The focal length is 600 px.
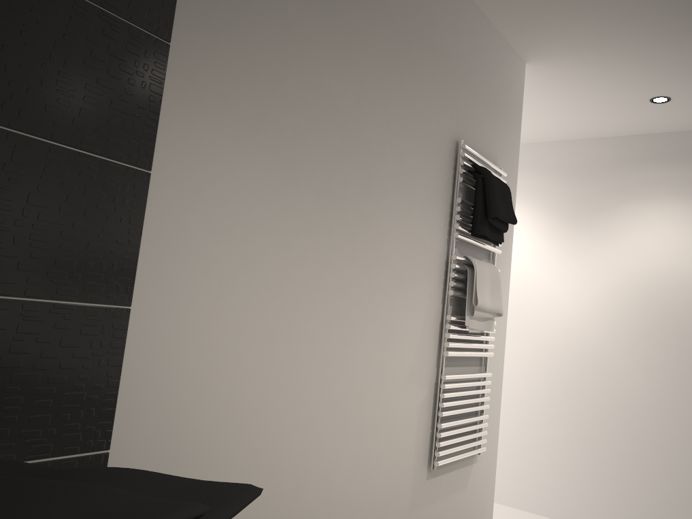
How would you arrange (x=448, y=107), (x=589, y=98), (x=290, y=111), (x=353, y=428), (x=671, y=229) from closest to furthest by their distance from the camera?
(x=290, y=111), (x=353, y=428), (x=448, y=107), (x=589, y=98), (x=671, y=229)

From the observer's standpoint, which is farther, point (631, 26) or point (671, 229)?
point (671, 229)

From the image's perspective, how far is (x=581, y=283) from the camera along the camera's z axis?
4.03 meters

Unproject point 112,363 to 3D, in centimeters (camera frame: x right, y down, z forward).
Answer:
(-46, 20, 119)

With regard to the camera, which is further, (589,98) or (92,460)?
(589,98)

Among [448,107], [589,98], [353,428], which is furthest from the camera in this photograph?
[589,98]

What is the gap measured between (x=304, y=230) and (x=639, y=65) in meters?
2.22

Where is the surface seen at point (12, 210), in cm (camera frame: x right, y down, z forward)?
(-56, -8, 102)

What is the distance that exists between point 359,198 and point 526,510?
3075 millimetres

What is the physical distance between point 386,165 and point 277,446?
0.95 meters

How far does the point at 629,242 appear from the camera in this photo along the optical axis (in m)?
3.89

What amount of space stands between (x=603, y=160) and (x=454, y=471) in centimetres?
253

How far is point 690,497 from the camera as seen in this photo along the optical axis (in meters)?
3.53

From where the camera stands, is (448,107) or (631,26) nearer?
(448,107)

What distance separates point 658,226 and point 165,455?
11.5 ft

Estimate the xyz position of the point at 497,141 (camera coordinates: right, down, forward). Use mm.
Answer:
(701, -546, 2779)

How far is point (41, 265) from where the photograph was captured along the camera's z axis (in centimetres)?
106

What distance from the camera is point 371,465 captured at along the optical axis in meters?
1.98

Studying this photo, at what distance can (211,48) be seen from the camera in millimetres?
1363

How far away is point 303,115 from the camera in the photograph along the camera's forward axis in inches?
64.5

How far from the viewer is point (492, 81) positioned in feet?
8.90

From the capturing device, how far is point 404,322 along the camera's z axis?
2.13 m

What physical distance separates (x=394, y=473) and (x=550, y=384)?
2.30m
